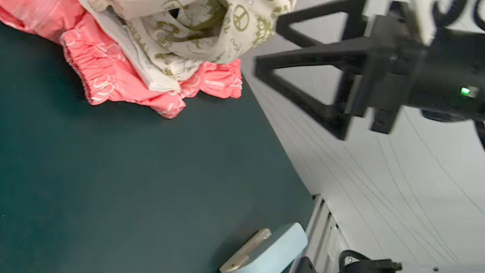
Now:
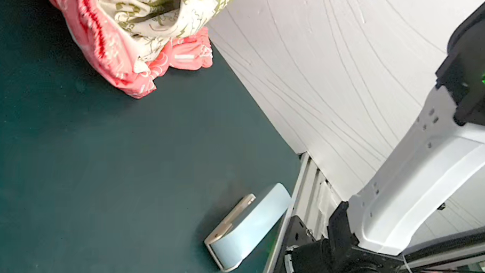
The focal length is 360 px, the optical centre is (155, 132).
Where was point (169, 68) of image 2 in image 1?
[200, 92]
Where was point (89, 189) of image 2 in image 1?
[119, 201]
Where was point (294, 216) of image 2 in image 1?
[304, 257]
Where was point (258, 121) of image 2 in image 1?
[277, 156]
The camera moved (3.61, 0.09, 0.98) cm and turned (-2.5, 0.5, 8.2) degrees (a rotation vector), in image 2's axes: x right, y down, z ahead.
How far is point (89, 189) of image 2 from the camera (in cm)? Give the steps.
In image 1: (119, 201)
Lens distortion: small
Corrected for the turn = (119, 201) rotated by (2.5, -0.5, -8.2) degrees = (125, 190)
Parallax in x = 125 - 89 = 36 px
Pixels from centre = 125 - 155 = -30 px
Depth = (focal length · move right - pixels from centre · move ahead) / parallax = (360 · 3.61 - (-30) · 0.98) / 36 = (1299.6 - (-29.4)) / 36 = 1329 / 36 = 36.9 cm
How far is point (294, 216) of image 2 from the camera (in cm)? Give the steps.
In image 1: (304, 257)
Lens distortion: small, but non-square pixels can throw off triangulation
Depth by eye ≈ 61.1 cm
